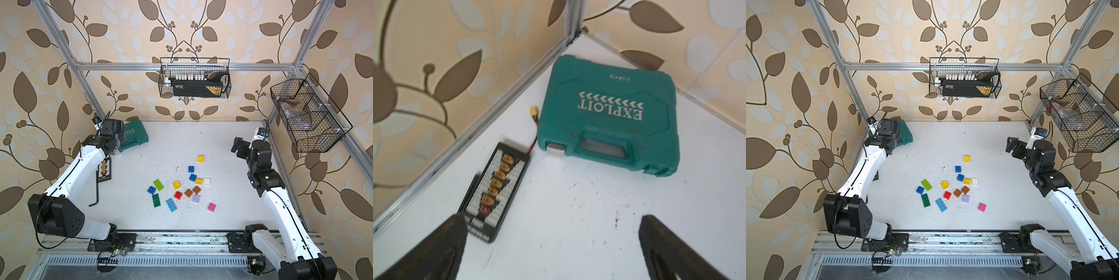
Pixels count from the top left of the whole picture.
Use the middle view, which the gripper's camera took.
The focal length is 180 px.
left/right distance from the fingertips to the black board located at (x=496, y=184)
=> Left: 9.6 centimetres
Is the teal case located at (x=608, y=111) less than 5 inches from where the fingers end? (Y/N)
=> N
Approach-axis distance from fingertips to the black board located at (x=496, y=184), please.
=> About 16.8 centimetres
